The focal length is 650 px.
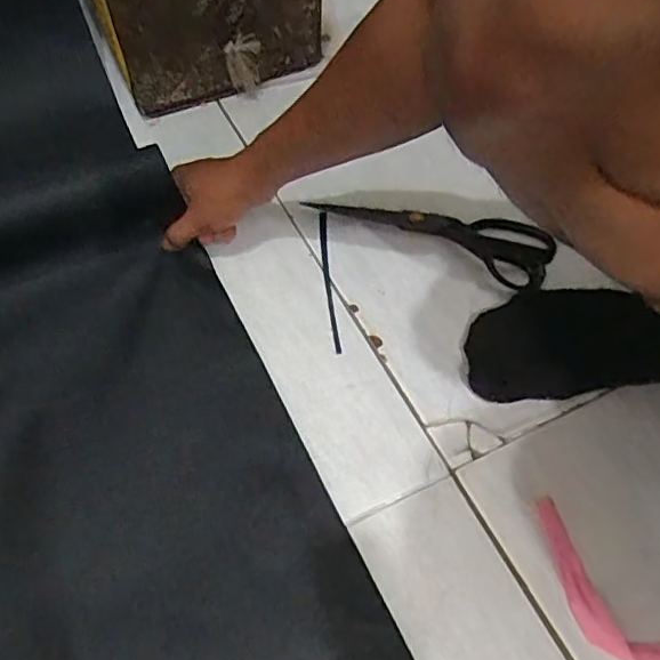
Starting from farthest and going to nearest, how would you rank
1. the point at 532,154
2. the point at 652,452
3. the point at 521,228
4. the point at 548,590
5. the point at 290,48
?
the point at 290,48, the point at 521,228, the point at 652,452, the point at 548,590, the point at 532,154

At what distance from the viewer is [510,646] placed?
1.546 ft

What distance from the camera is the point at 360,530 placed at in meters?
0.505

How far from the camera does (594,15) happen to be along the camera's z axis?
0.223 meters

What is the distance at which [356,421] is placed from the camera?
55.3 cm

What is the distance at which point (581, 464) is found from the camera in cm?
53.2

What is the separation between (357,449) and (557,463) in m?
0.157

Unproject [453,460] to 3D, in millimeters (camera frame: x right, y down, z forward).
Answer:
(97, 103, 536)

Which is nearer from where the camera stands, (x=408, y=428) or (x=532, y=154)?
(x=532, y=154)

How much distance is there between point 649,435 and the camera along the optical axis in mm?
541

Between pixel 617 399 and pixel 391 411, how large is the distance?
184 millimetres

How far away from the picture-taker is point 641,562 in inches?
19.55

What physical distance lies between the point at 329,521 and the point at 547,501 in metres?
0.167

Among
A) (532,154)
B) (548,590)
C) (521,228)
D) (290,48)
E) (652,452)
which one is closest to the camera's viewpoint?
(532,154)

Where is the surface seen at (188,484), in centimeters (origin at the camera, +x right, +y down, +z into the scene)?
(-11.3, 12.1, 51.5)

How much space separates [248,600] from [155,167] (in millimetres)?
363

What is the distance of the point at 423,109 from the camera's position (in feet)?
1.529

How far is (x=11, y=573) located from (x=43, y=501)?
5.5 centimetres

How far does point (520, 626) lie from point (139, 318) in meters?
0.393

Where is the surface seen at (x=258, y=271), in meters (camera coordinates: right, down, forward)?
(-0.072, -0.059, 0.631)

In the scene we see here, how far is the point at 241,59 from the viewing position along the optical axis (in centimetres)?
73.6

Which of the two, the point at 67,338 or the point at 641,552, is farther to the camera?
the point at 67,338
